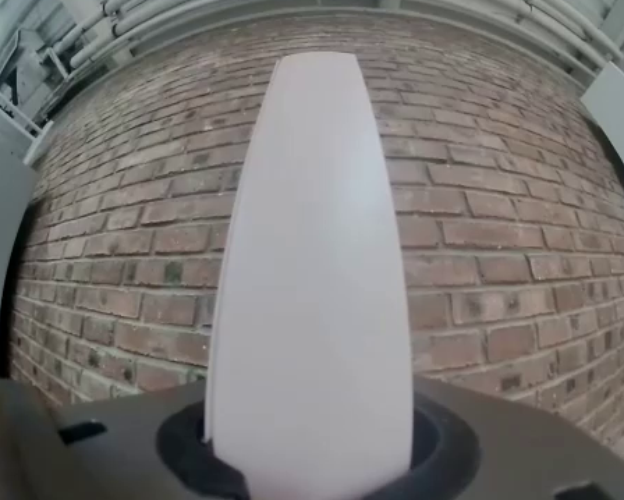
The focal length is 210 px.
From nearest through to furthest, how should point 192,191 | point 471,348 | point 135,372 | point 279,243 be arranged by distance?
1. point 279,243
2. point 471,348
3. point 135,372
4. point 192,191

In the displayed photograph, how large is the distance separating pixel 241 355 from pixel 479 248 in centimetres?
36.9

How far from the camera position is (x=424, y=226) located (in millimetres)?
302

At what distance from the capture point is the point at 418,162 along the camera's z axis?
34.6 cm

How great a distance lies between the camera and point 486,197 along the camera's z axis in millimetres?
313

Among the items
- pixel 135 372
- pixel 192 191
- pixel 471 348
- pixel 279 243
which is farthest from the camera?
pixel 192 191

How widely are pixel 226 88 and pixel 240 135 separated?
0.241m

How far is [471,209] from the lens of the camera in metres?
0.306

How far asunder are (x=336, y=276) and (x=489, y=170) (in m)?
0.471

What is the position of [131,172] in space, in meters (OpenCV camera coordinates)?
(-0.441, -0.198, 0.415)

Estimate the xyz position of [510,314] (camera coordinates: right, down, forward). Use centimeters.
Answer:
(30.8, 9.4, 24.1)

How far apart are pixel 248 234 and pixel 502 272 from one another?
1.254 ft

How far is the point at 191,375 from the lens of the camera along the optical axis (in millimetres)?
253

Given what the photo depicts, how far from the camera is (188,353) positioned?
265 millimetres

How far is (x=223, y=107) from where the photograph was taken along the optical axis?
17.78 inches

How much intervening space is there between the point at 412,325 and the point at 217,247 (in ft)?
1.020

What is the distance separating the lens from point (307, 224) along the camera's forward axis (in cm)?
6.8

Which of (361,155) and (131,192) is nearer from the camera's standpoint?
(361,155)

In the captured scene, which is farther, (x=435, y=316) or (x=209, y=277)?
(x=209, y=277)

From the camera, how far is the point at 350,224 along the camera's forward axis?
6.8cm

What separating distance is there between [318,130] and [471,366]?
337 millimetres

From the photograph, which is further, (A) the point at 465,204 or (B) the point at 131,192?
(B) the point at 131,192

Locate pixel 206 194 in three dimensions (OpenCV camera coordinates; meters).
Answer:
(-0.192, -0.104, 0.359)
